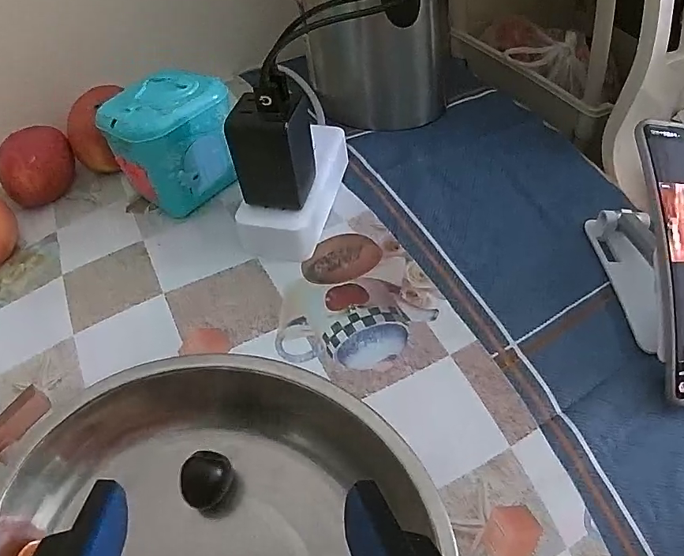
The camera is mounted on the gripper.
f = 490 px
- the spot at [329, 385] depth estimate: 0.222 meters
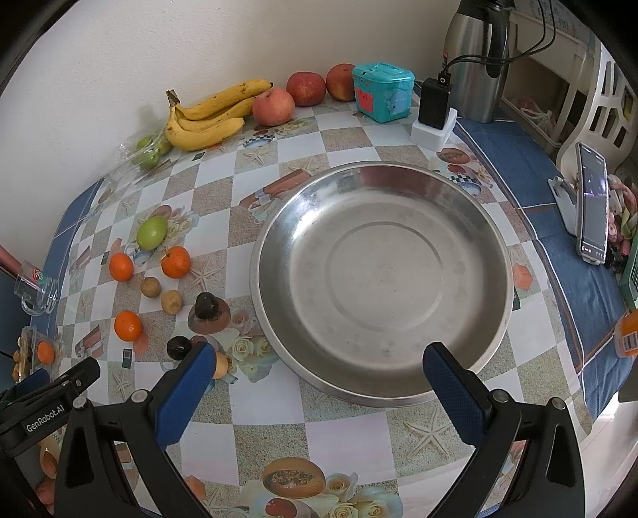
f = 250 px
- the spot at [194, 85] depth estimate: 0.355 meters
